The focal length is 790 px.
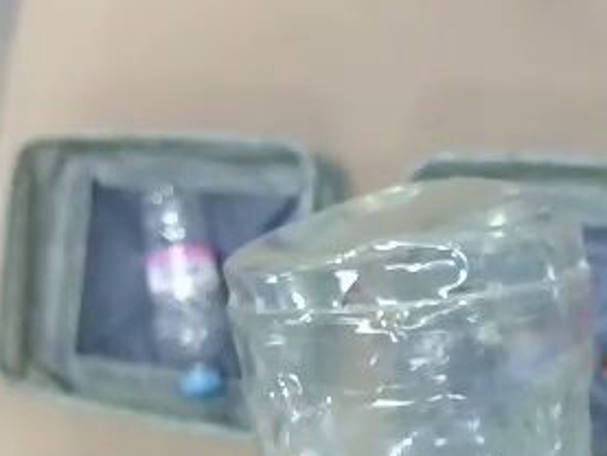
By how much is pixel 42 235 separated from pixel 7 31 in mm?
1485

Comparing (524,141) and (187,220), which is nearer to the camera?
(524,141)

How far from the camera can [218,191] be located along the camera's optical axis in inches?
27.14

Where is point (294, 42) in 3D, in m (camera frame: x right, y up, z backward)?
(-0.010, 0.160, -0.684)

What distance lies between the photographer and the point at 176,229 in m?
0.65

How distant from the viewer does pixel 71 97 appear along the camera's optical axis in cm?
76.8

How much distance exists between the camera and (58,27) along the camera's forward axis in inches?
30.96

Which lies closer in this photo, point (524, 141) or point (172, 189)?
point (524, 141)

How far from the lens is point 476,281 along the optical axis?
100mm

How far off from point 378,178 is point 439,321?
545mm

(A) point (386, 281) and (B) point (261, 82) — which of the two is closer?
(A) point (386, 281)

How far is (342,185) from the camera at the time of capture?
634 millimetres

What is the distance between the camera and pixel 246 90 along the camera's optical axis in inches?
27.39

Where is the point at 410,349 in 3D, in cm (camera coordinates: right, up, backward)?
(1.4, -1.5, -10.1)

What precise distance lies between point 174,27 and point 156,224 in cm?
19.6

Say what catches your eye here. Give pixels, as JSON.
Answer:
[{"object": "clear crinkled plastic cup", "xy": [415, 454]}]

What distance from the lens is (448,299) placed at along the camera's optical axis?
0.329 ft

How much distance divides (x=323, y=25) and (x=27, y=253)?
1.071ft
